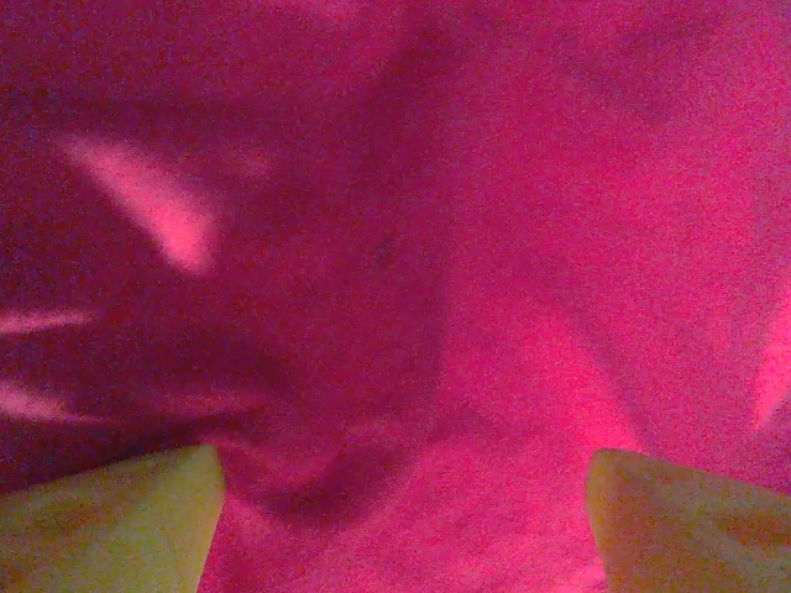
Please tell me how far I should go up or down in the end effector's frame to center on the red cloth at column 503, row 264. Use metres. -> up by 0.028
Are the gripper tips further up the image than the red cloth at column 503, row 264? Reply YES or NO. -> NO.
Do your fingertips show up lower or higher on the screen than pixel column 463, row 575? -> Higher.
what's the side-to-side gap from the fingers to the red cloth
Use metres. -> right by 0.023
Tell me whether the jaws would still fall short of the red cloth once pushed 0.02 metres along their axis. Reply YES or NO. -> YES.
